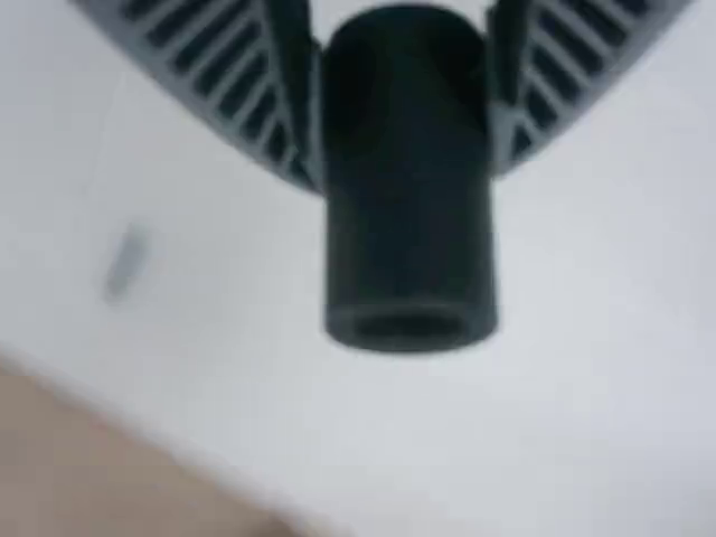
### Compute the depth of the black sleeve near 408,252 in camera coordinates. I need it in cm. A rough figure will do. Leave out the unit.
11

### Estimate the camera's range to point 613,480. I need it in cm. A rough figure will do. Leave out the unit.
26

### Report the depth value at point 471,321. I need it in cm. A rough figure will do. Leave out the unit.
11

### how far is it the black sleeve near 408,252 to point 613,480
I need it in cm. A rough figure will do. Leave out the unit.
23

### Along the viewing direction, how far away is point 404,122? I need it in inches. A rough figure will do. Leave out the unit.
4

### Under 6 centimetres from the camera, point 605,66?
No.

